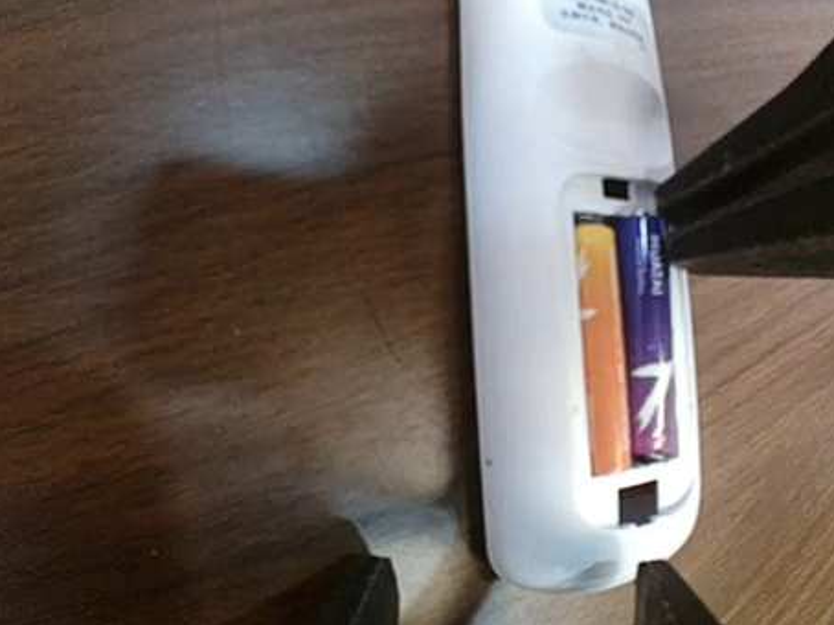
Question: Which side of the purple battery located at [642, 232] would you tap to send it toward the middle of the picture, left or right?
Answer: right

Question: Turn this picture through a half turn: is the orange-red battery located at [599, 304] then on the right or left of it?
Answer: left

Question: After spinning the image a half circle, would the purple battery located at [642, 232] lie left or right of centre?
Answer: left

